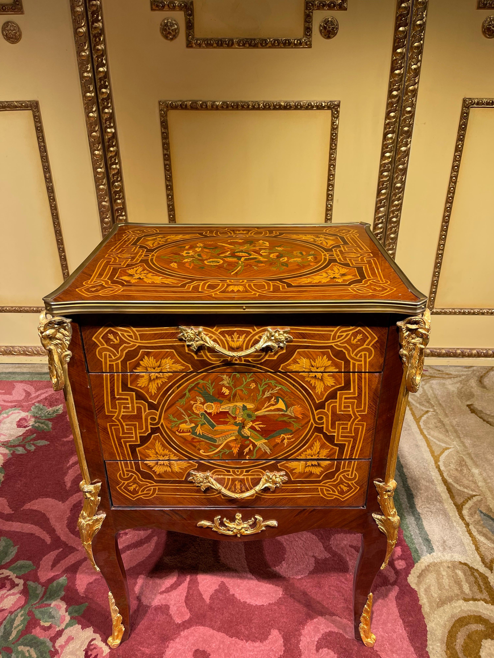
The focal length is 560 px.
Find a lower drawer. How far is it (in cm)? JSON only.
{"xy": [240, 484], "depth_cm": 86.9}
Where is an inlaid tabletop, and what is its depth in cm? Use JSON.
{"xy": [237, 271], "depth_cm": 85.6}
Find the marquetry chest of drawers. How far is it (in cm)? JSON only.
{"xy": [237, 388], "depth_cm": 80.1}
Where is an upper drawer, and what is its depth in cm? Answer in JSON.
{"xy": [235, 339], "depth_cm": 77.0}
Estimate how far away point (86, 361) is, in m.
0.78
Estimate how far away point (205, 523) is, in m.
0.89
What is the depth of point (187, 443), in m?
0.83
